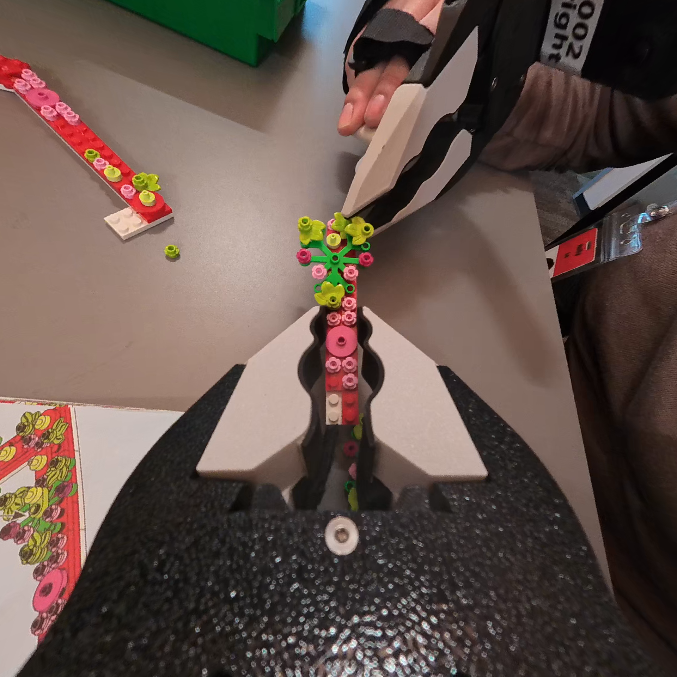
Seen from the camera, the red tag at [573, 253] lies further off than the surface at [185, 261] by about 4.0 inches.
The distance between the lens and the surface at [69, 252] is 6.1 inches.
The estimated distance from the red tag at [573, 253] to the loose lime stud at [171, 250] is 13.4 inches.
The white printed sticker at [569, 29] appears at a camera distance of 6.0 inches.
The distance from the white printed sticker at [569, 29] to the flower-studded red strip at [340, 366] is 8.6 inches.
